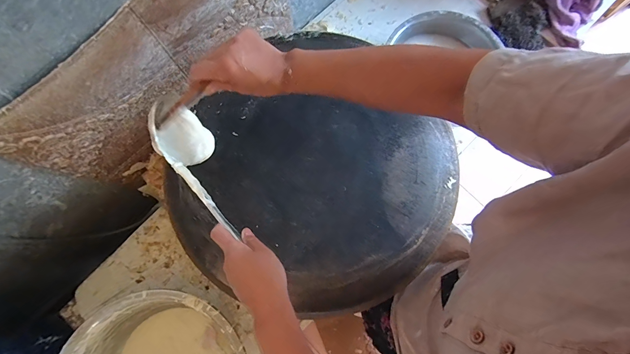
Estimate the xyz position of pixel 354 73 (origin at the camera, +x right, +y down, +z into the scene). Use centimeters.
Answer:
(4.8, -12.6, 36.5)

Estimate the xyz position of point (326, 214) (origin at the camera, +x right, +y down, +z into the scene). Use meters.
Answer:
(0.020, 0.067, 0.534)

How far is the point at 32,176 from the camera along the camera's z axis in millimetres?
623

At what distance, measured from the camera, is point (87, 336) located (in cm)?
66.2

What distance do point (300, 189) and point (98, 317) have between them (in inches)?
21.01

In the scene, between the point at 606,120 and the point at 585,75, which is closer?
the point at 606,120

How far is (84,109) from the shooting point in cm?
56.0

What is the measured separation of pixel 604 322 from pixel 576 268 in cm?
3.7

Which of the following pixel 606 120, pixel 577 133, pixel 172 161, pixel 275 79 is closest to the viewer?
pixel 606 120

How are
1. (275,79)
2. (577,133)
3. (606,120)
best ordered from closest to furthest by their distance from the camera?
(606,120), (577,133), (275,79)

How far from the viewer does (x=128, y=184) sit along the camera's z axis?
0.890 metres

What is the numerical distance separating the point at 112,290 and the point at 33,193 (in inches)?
11.88

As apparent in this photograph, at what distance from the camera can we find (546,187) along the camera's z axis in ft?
0.826

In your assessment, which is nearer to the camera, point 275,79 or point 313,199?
point 275,79

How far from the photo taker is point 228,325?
65.2 cm

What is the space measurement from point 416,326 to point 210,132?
1.669 feet

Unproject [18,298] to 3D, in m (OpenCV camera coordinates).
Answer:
(-0.891, 0.366, 0.901)

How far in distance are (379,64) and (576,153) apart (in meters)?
0.207

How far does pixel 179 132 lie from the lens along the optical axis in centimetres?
49.5

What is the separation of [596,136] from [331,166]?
37.7 centimetres

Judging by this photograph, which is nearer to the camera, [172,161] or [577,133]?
[577,133]

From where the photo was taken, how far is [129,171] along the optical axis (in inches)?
32.57

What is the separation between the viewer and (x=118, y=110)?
632 mm
